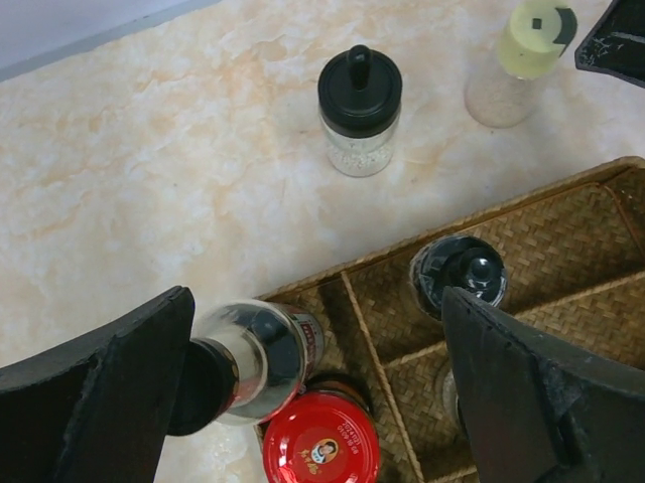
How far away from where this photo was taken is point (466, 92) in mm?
423

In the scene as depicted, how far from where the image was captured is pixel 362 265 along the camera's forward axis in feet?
1.169

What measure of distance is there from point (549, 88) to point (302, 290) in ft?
0.999

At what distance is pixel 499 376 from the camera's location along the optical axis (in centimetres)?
10.4

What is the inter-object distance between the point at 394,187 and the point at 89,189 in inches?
12.09

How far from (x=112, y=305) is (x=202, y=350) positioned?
316 mm

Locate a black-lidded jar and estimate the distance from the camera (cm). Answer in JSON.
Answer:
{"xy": [359, 96], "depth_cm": 31.3}

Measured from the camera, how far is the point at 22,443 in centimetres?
6.2

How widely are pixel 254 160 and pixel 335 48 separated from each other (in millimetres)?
144

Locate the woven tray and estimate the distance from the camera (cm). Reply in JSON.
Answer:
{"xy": [627, 231], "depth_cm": 38.3}

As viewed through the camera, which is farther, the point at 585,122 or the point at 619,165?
the point at 585,122

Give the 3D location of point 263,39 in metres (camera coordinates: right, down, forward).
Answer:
(-0.063, -0.213, 0.456)

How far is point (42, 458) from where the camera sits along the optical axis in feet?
0.220

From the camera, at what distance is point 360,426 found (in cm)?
24.3

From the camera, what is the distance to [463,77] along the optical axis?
428 millimetres

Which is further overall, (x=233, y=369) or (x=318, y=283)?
(x=318, y=283)

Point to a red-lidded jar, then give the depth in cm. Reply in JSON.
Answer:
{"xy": [321, 440], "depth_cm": 24.2}

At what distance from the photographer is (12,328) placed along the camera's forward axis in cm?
41.5

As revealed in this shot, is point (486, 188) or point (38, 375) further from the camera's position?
point (486, 188)

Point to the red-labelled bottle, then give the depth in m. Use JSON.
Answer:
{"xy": [269, 352], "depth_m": 0.210}

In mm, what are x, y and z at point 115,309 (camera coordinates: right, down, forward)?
(-198, 65, 411)
